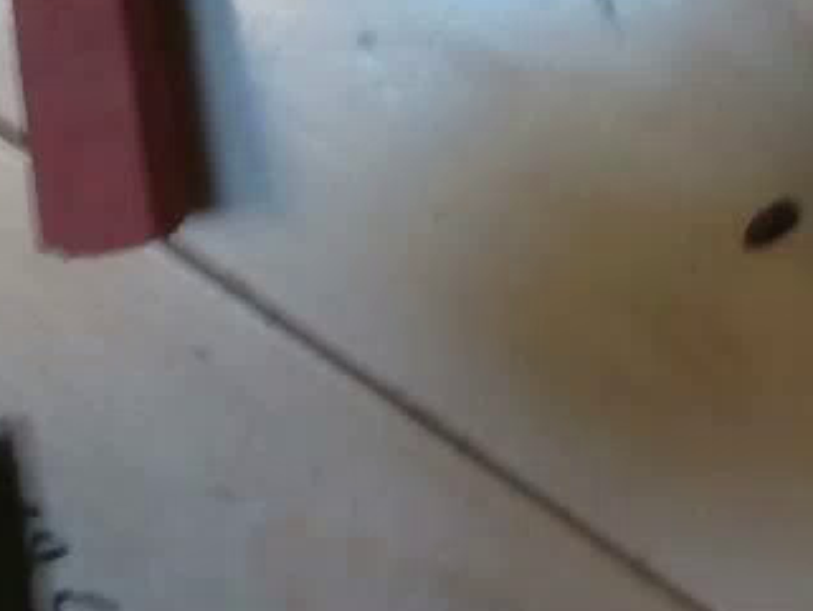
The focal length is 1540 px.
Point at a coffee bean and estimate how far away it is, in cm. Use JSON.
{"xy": [771, 221], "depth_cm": 25.5}
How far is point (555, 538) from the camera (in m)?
0.272
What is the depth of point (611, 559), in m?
0.271
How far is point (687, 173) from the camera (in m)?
0.255
